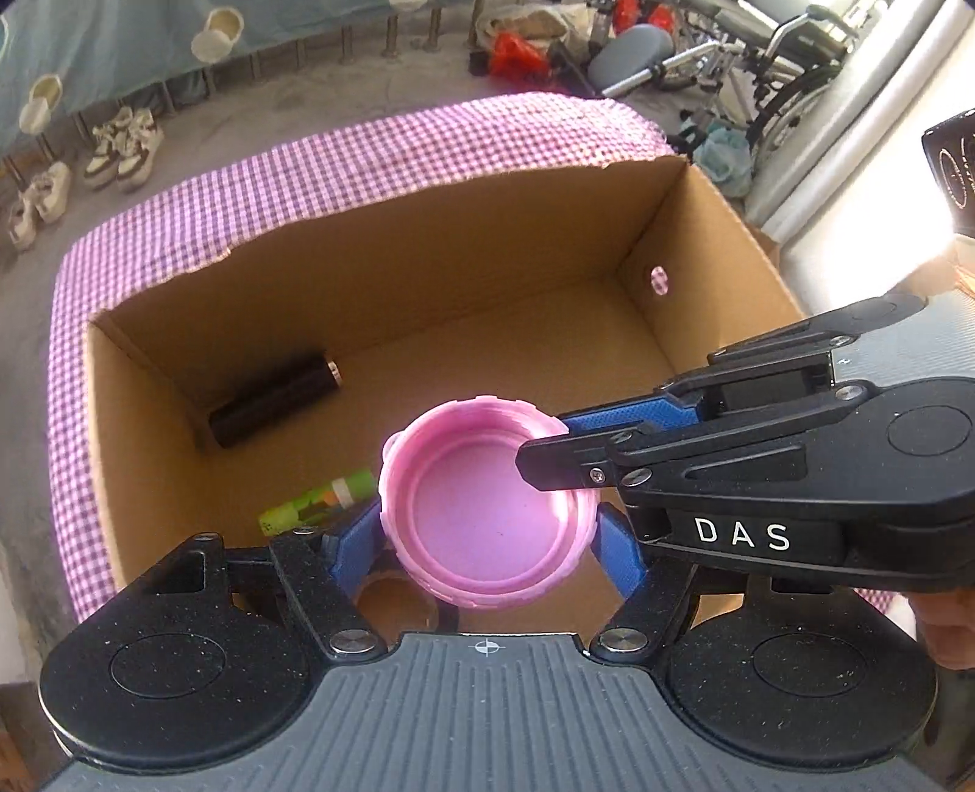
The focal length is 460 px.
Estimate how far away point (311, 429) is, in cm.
22.9
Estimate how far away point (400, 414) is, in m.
0.24
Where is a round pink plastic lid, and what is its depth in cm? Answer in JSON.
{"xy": [482, 513], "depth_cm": 14.8}
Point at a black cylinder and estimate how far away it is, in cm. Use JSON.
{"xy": [273, 403], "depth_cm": 21.4}
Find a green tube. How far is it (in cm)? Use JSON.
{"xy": [318, 500], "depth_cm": 20.3}
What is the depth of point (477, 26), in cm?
112.1
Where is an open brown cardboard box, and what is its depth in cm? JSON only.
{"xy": [389, 287], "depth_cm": 21.2}
